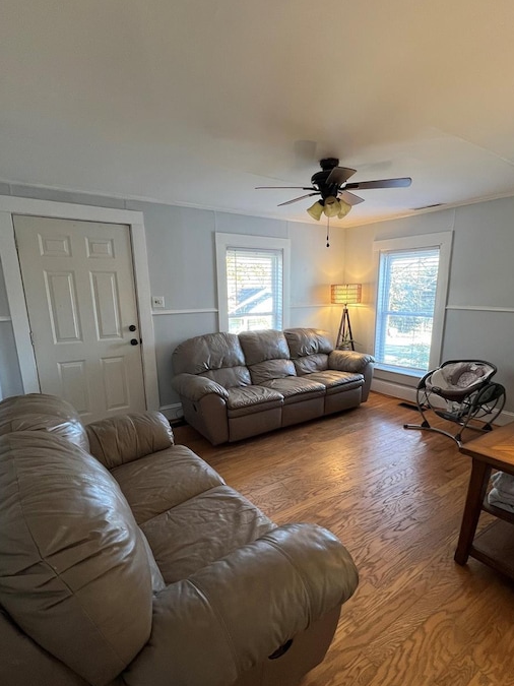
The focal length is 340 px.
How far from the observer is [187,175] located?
2.80m

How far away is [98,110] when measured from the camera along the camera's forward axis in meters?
1.81

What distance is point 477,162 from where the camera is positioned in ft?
8.16

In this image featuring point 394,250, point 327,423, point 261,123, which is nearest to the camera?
point 261,123

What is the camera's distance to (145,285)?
347 centimetres

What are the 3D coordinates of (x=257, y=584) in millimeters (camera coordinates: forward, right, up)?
(821, 2, -632)

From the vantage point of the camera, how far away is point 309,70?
150 centimetres

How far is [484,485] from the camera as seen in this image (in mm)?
1541

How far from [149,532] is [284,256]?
3.68 meters

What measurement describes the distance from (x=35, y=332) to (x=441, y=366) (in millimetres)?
3999

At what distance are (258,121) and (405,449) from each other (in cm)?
271

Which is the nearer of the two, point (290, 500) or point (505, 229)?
point (290, 500)

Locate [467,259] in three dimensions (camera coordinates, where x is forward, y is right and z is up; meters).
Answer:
(3.59, 2.24, 0.86)

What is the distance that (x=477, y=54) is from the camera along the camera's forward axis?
1392 mm

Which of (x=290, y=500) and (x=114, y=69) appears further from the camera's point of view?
(x=290, y=500)

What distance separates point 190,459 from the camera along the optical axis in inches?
73.0

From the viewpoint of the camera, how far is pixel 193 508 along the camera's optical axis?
1472 millimetres

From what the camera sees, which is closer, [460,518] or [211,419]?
[460,518]

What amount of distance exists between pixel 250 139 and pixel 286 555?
2.17 metres

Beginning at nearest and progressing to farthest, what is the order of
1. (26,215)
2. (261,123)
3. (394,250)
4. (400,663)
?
(400,663) → (261,123) → (26,215) → (394,250)

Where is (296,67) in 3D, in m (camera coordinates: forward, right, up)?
(1.48, 0.16, 1.11)

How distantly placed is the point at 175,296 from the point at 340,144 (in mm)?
2158

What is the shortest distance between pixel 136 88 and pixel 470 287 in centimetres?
346
